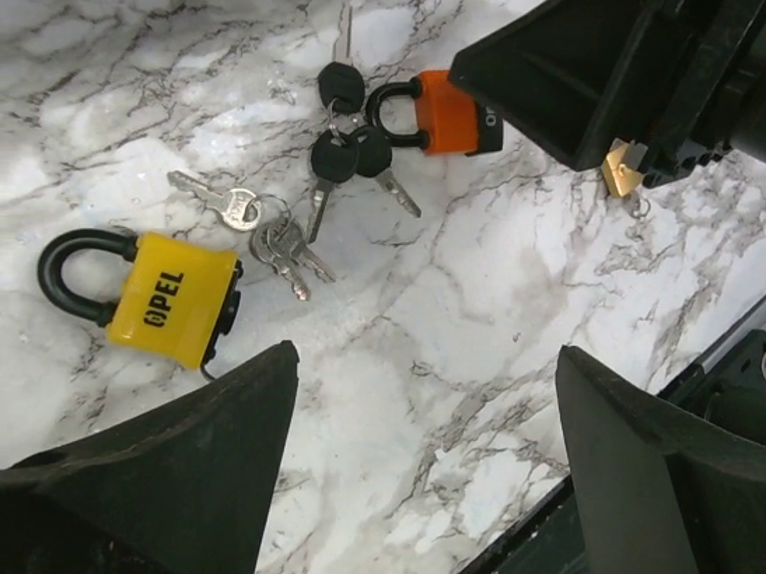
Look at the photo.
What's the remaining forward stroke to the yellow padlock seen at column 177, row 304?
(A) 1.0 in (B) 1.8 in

B

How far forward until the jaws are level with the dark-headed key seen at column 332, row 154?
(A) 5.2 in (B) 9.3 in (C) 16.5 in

A

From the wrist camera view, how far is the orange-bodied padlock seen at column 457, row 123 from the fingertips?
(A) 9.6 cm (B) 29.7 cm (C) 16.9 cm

C

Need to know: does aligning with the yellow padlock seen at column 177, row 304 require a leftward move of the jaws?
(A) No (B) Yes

B

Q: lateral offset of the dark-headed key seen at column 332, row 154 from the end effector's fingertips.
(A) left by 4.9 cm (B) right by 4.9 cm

A

